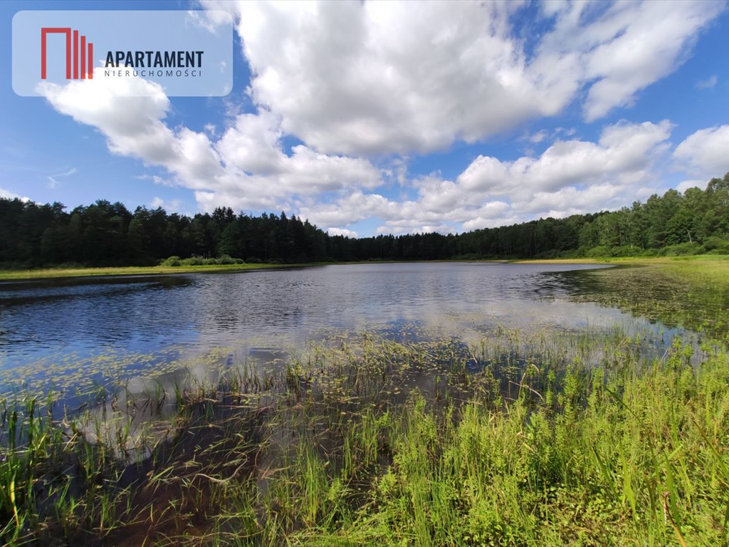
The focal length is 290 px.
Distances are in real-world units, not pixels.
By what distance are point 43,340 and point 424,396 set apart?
18.0 meters

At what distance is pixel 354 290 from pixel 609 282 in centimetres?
2877

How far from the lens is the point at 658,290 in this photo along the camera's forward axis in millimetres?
24296

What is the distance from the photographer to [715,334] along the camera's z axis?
36.7 feet

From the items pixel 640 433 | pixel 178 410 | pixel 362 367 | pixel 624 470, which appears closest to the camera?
pixel 624 470

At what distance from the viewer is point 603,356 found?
9.56 m

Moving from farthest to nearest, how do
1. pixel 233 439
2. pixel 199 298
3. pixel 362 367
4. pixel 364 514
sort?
pixel 199 298, pixel 362 367, pixel 233 439, pixel 364 514

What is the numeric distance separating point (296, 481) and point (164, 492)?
2.13m

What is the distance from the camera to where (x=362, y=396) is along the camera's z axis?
24.9 feet

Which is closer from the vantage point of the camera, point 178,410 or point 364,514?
point 364,514

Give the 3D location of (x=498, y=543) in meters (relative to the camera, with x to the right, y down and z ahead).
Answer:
(1.42, 2.85, 3.05)

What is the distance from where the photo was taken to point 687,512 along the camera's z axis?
2.89 metres

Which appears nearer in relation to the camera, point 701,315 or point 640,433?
point 640,433

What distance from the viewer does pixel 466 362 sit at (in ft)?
31.7

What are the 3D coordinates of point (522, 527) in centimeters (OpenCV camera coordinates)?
(174, 280, 318)

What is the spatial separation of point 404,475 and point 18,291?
4974 cm

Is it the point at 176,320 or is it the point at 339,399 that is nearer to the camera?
the point at 339,399

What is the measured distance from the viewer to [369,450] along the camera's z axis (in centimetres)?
523

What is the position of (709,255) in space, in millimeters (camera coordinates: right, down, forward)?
(74346, -3701, 62398)

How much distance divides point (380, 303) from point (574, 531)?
2005 cm

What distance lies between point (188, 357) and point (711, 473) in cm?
1339

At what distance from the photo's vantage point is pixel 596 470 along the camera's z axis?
379 centimetres

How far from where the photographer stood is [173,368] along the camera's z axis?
9.99 m
